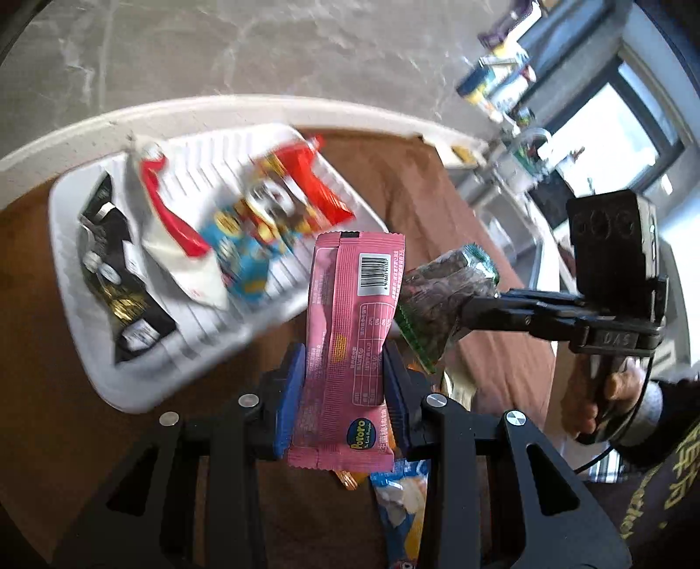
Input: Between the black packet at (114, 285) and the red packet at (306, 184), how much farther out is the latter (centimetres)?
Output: 9.0 cm
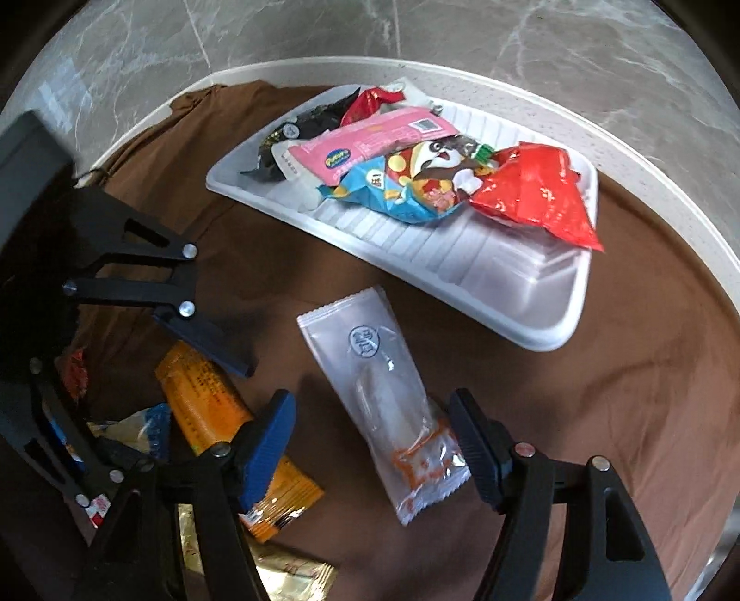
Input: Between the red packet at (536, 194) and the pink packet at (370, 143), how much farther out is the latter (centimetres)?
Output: 3.7 cm
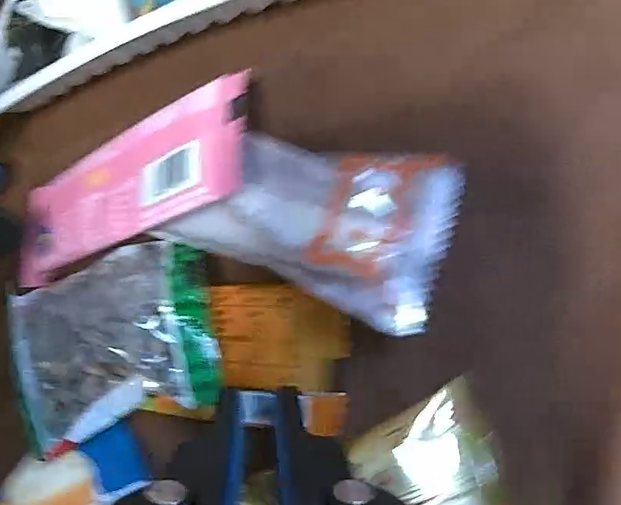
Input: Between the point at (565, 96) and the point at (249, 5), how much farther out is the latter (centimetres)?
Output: 2.9 cm
